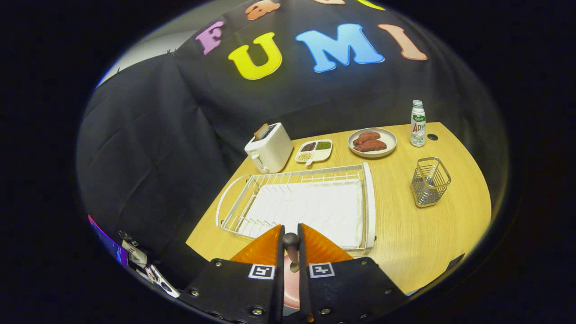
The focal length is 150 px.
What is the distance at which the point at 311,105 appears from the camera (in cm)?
67.0

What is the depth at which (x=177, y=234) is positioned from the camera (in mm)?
648

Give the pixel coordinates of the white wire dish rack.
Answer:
[369,202]

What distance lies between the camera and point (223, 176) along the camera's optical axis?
103.9 centimetres

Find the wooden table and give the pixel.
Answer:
[418, 243]

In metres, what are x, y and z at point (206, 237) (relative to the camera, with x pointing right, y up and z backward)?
(-0.334, -0.313, -0.443)

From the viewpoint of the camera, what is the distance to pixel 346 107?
24.67 inches

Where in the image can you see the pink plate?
(291, 284)

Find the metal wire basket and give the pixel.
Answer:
(430, 182)

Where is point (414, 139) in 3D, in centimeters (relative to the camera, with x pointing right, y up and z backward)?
(45.1, 12.0, -39.9)

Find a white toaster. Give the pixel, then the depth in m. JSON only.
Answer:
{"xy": [269, 148], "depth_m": 0.557}

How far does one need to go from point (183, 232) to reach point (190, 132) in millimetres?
790

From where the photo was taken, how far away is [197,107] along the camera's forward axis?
2.685ft

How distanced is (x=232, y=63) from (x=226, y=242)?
0.970 metres

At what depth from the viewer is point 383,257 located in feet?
0.673

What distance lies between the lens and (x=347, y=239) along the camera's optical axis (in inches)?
10.95

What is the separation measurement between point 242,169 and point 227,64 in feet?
2.397

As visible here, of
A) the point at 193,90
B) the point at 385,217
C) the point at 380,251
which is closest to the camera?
the point at 380,251

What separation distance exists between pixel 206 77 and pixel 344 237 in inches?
44.55

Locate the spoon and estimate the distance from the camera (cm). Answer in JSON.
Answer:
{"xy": [291, 246], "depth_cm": 10.2}

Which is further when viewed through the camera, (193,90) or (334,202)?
(193,90)

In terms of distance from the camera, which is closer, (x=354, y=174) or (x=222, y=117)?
(x=354, y=174)

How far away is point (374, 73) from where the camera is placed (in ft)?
1.489
